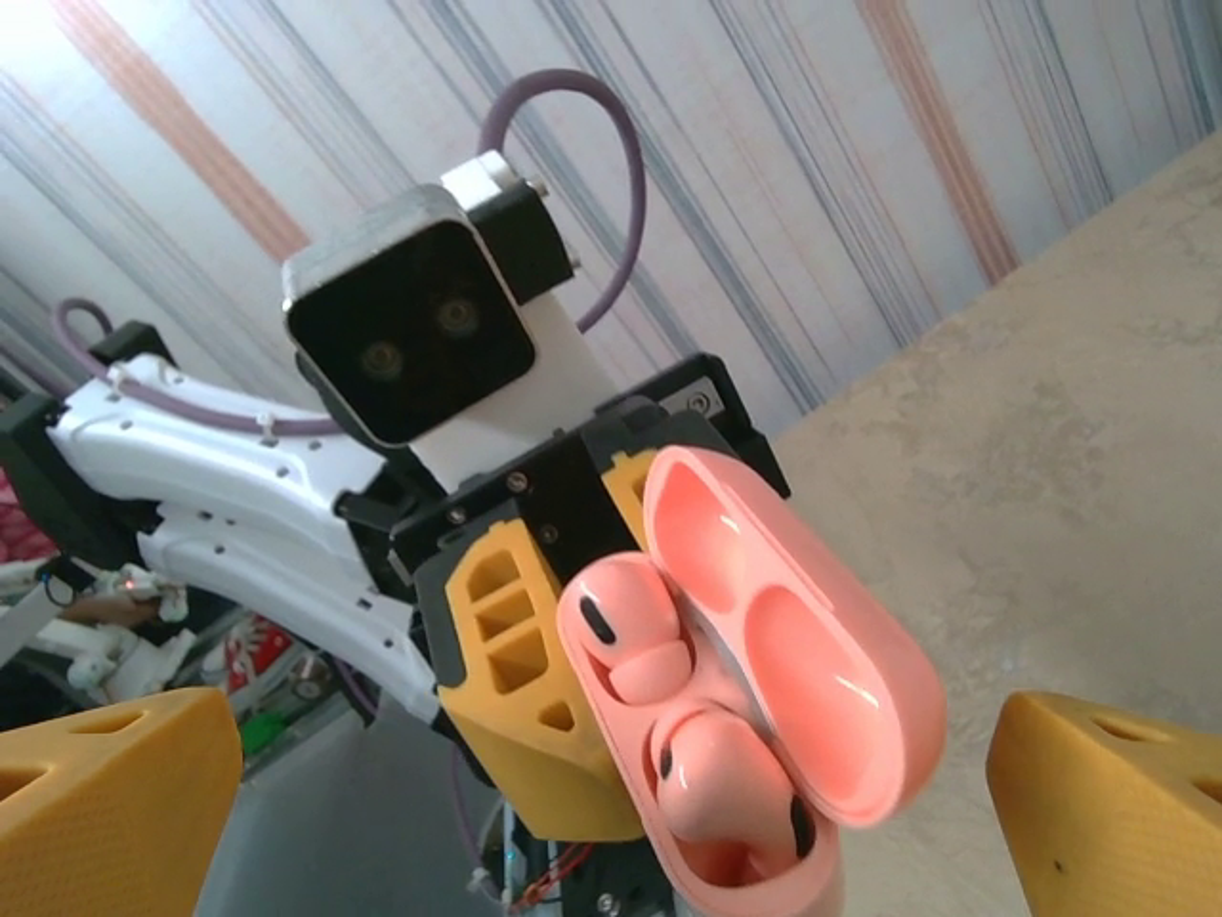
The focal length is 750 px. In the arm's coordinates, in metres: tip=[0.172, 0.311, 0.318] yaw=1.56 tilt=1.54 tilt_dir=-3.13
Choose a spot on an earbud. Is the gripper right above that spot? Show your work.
Earbud: at (625, 602)
Going straight down, the gripper lands at: (647, 762)
Gap right in the picture ≈ 0.004 m
Gap up in the picture ≈ 0.018 m
Picture right, in the arm's axes = (cos(yaw), sin(yaw)) = (cos(1.56), sin(1.56)) = (0.011, 1.000)
Picture up, in the arm's axes = (-sin(yaw), cos(yaw)) = (-1.000, 0.011)
Move = gap right * picture right + gap up * picture up = 0.004 * (0.011, 1.000) + 0.018 * (-1.000, 0.011) = (-0.018, 0.004) m
Target = tip + move = (0.172, 0.311) + (-0.018, 0.004) = (0.154, 0.315) m
Distance to move = sqrt((-0.018)^2 + 0.004^2) = 0.018 m
Lined up (within 0.02 m)? 0.018 < 0.02, so yes
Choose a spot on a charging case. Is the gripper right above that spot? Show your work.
Charging case: at (795, 648)
Going straight down, the gripper lands at: (647, 762)
Gap right in the picture ≈ 0.023 m
Gap up in the picture ≈ 0.004 m
Picture right, in the arm's axes = (cos(yaw), sin(yaw)) = (cos(1.56), sin(1.56)) = (0.011, 1.000)
Picture up, in the arm's axes = (-sin(yaw), cos(yaw)) = (-1.000, 0.011)
Move = gap right * picture right + gap up * picture up = 0.023 * (0.011, 1.000) + 0.004 * (-1.000, 0.011) = (-0.004, 0.023) m
Target = tip + move = (0.172, 0.311) + (-0.004, 0.023) = (0.168, 0.334) m
Distance to move = sqrt((-0.004)^2 + 0.023^2) = 0.023 m
Lined up (within 0.02 m)? 0.023 >= 0.02, so no
